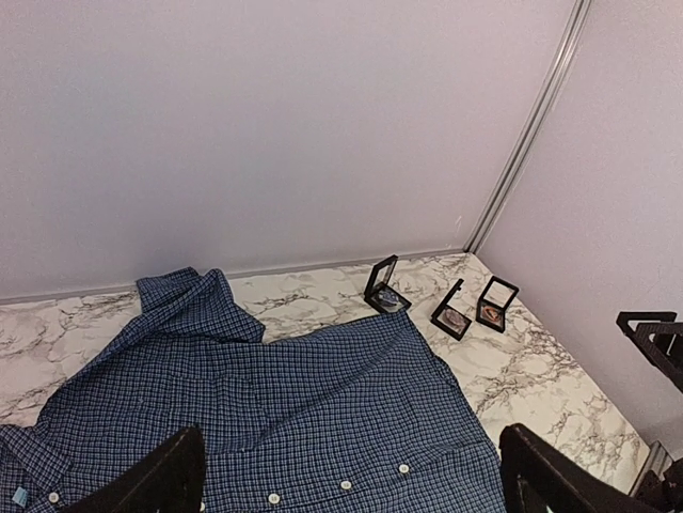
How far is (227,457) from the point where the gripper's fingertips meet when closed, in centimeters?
34.4

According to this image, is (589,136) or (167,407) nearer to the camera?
(167,407)

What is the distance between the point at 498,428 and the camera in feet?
1.67

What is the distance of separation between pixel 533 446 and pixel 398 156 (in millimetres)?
641

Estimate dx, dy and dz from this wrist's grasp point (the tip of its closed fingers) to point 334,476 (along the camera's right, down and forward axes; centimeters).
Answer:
(-1.8, 20.5, 29.4)

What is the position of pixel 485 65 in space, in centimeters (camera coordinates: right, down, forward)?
(27.3, -39.6, 61.2)

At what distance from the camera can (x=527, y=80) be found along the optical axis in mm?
690

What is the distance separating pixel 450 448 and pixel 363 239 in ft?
1.49

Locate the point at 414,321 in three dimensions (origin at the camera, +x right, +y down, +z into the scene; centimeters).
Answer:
(12.4, 10.8, 66.6)

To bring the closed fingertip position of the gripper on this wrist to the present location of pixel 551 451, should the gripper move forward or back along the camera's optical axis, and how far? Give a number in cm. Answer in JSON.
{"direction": "back", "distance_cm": 2.2}

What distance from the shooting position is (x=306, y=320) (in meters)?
0.59

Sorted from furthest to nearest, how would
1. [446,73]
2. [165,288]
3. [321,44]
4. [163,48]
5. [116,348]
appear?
1. [446,73]
2. [165,288]
3. [321,44]
4. [116,348]
5. [163,48]

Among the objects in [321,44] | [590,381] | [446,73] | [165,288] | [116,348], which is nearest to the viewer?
[116,348]

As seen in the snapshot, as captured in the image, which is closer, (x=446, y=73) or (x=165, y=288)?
(x=165, y=288)

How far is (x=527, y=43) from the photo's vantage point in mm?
617

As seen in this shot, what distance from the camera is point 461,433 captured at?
1.590ft

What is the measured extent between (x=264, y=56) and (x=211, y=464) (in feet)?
1.71

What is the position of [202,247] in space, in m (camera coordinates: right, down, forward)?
(-0.247, -0.028, 0.575)

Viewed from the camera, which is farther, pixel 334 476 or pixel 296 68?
pixel 296 68

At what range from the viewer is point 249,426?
406 millimetres

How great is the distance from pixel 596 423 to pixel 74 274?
99.7 centimetres

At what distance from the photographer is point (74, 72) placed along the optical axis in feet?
1.02

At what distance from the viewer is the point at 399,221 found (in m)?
0.78

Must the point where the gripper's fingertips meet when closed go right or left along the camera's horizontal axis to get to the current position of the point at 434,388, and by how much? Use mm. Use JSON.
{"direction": "right", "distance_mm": 136}

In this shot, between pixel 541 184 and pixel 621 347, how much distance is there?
1.451 ft

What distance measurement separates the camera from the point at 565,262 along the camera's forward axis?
2.513 feet

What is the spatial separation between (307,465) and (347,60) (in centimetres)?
56.5
